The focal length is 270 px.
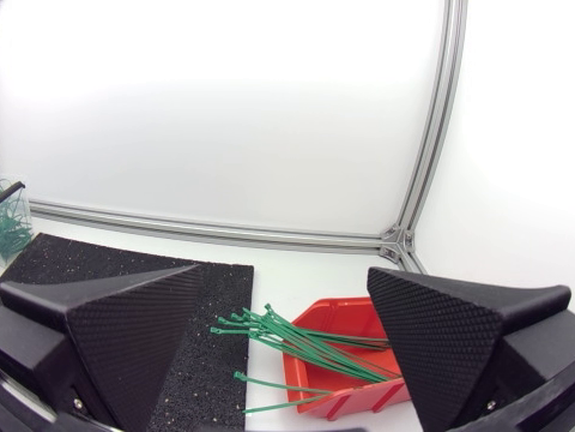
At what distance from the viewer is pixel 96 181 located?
588 millimetres

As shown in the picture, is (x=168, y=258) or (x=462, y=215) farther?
(x=168, y=258)

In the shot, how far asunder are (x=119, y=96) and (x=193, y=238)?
0.382 meters

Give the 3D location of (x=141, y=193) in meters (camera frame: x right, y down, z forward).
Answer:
(-0.364, -0.052, 0.612)

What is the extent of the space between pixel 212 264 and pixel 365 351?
0.347m

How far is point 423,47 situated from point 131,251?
2.604 ft

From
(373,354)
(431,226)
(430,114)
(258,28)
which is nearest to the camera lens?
(373,354)

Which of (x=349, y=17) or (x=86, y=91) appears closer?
(x=349, y=17)

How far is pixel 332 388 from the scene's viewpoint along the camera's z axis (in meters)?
0.356

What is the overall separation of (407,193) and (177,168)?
554 millimetres

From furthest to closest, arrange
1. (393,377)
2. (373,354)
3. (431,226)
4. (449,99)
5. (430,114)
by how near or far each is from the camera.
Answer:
1. (431,226)
2. (430,114)
3. (449,99)
4. (373,354)
5. (393,377)

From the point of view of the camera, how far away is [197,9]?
0.409 metres

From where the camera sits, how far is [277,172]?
60.3 centimetres

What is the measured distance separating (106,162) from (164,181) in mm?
173

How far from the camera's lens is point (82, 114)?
0.494 metres

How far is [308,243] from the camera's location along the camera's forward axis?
25.76 inches

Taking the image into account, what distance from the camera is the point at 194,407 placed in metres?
0.288

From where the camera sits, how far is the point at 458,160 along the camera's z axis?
0.480 meters

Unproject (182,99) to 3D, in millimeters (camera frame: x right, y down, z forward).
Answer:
(-222, -244, 507)

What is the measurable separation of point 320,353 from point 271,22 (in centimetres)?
58.5

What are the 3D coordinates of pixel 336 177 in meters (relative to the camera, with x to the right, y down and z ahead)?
(0.111, -0.089, 0.614)

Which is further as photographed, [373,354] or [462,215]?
[462,215]

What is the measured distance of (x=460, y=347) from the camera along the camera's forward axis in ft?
0.160
